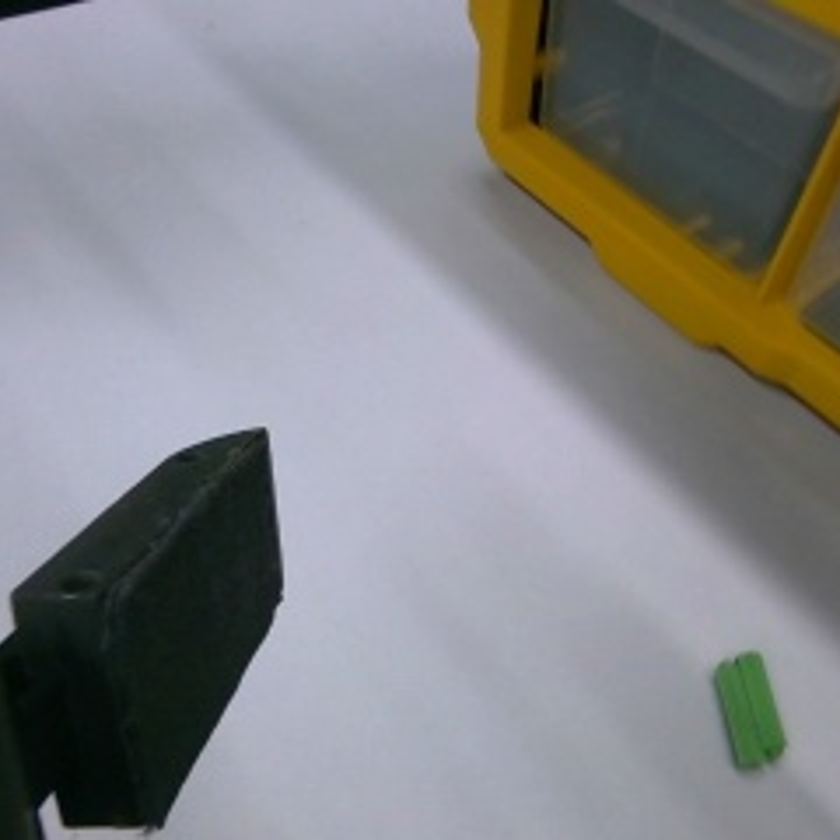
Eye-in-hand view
**Question:** Could a parallel gripper set to 3.3 centimetres close around the small green ribbed block at pixel (747,712)?
**Answer:** Yes

